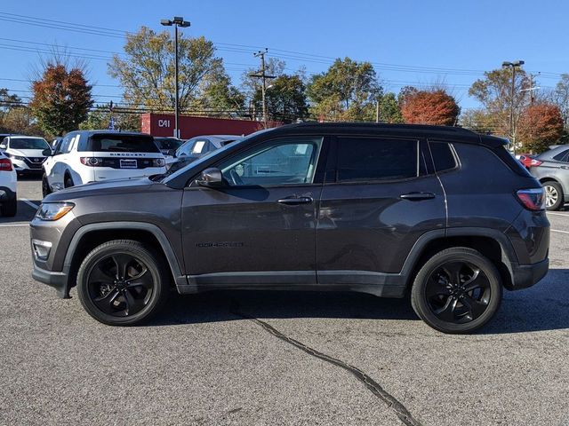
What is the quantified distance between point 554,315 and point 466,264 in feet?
4.46

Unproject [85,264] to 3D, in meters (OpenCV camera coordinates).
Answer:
(-1.70, 0.44, 4.48)

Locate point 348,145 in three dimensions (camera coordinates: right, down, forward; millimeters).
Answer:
(564, -588, 4578)

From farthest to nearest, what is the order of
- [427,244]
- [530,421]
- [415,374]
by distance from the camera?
[427,244]
[415,374]
[530,421]

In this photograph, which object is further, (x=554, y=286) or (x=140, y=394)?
(x=554, y=286)

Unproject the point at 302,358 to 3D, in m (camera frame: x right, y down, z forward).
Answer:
(0.14, 1.11, 3.98)

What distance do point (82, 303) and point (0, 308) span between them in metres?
1.09

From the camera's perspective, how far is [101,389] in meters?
3.46

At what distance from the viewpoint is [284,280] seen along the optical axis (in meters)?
4.47

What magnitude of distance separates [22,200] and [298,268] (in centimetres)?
1196

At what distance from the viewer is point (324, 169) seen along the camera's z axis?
4.51 m

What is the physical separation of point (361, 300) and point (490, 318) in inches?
53.5

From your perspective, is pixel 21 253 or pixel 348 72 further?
pixel 348 72

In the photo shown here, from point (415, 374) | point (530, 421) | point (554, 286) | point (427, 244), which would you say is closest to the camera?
point (530, 421)

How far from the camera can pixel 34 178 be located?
21125 mm

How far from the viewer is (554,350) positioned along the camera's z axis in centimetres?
425

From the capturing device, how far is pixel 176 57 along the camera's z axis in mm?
31641

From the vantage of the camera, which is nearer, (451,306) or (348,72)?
(451,306)

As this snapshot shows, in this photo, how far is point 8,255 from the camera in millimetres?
7352

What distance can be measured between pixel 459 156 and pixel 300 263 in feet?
5.51

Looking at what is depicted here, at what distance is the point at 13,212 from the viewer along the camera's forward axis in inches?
431

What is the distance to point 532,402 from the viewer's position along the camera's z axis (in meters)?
3.38

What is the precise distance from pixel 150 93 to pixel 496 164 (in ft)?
188
